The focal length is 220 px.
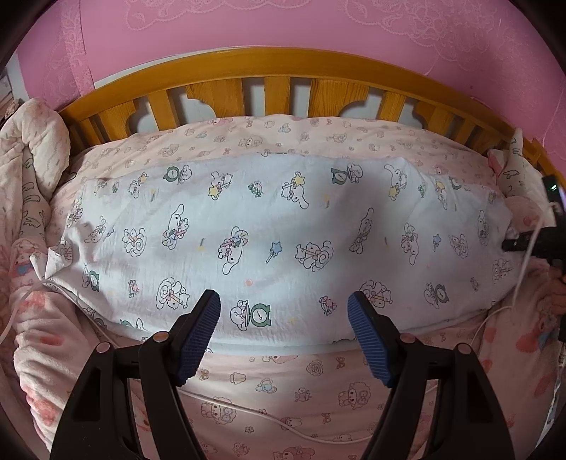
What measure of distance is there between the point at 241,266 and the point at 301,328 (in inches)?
4.32

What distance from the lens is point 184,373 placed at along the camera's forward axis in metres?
0.063

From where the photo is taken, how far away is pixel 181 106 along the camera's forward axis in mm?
386

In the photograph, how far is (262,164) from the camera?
31.6 cm

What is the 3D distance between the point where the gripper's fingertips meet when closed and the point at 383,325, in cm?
6.6

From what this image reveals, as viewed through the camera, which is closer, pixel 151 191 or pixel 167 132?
pixel 151 191

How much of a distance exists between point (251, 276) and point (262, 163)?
168mm

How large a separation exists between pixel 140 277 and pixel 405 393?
32.6cm

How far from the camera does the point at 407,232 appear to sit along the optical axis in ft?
1.023

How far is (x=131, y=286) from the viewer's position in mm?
255

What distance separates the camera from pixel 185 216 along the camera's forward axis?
0.961ft

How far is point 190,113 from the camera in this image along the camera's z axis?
0.407 m

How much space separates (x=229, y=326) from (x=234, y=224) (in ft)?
0.437

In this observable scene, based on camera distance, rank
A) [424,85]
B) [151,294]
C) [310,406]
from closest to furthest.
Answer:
[310,406] < [151,294] < [424,85]

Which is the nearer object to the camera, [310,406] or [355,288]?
[310,406]

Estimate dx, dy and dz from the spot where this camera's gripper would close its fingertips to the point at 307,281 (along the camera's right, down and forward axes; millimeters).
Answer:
(32, 22, 138)

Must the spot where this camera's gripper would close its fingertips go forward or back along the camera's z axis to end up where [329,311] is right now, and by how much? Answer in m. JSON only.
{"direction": "forward", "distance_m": 0.124}

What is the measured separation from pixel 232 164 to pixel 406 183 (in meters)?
0.272

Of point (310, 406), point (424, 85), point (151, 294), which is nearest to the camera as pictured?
point (310, 406)

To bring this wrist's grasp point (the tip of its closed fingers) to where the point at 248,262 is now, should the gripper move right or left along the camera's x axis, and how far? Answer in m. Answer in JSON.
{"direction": "left", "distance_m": 0.044}

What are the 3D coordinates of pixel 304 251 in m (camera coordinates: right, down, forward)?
(0.029, 0.019, 0.282)

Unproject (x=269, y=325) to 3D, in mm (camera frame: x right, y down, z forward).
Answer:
(-16, 105, 243)

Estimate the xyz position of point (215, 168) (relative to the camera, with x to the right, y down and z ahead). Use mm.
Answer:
(-105, -106, 319)

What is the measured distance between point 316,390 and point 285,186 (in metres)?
0.276

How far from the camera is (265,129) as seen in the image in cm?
38.4

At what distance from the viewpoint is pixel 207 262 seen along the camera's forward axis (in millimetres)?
280

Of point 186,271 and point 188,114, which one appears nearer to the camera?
point 186,271
